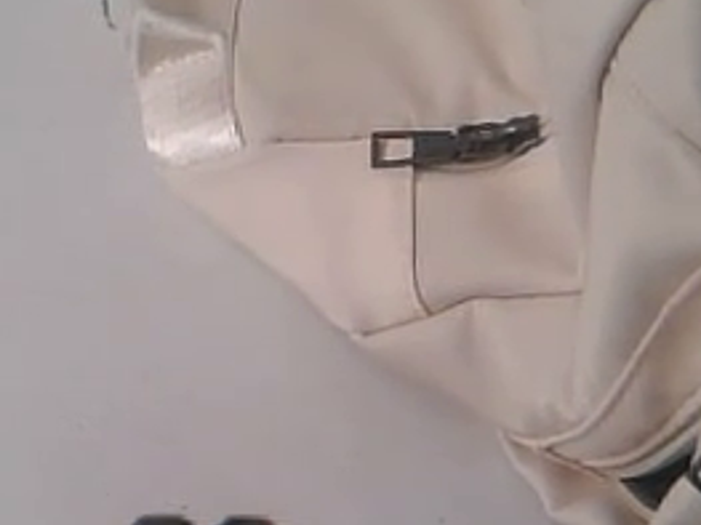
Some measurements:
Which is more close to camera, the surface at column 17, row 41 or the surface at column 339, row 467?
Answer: The surface at column 339, row 467
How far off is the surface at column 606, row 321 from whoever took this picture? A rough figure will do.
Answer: 0.22 meters
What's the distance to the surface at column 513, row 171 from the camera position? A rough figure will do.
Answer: 0.27 meters
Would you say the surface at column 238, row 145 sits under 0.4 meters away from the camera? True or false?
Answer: True
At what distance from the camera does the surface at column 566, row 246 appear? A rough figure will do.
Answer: 0.25 meters
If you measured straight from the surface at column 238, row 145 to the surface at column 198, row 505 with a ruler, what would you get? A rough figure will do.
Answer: 0.08 meters
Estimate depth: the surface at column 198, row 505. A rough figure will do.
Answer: 0.27 meters
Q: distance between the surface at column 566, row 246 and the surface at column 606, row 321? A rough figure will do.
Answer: 0.04 meters
